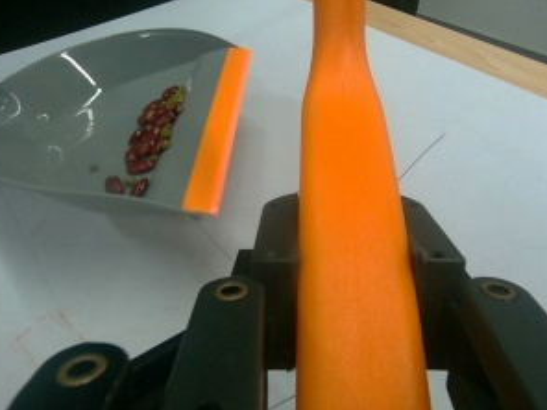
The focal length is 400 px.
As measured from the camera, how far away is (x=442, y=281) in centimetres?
7.4

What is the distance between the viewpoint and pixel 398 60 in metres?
0.394

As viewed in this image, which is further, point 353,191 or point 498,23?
point 498,23

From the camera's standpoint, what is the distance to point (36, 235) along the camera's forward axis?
276mm

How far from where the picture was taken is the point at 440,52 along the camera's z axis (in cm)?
43.7

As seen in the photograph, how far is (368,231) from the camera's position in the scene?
0.084 meters

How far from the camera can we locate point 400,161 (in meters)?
0.293

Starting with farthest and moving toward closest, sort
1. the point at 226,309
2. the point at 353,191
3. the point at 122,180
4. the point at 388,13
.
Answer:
the point at 388,13 → the point at 122,180 → the point at 353,191 → the point at 226,309

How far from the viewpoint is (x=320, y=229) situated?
3.36 inches

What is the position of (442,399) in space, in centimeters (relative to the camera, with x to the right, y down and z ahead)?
(7.9, 9.2, 18.2)

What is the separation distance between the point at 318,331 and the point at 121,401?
0.034 m

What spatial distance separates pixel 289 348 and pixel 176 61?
272 millimetres

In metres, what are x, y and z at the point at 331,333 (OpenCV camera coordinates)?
(0.011, 0.023, 0.072)

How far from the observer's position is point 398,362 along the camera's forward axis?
0.067 meters

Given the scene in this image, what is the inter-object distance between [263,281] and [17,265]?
241mm

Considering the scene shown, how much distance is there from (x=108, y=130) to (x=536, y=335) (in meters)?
0.281

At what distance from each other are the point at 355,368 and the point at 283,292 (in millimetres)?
19

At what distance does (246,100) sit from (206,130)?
144mm

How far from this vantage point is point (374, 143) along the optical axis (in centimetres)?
9.9

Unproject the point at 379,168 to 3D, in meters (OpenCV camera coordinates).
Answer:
(0.025, -0.008, 0.093)

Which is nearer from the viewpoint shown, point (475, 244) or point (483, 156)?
point (475, 244)

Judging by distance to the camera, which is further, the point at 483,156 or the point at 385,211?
the point at 483,156

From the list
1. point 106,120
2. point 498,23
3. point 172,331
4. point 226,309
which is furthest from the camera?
point 498,23
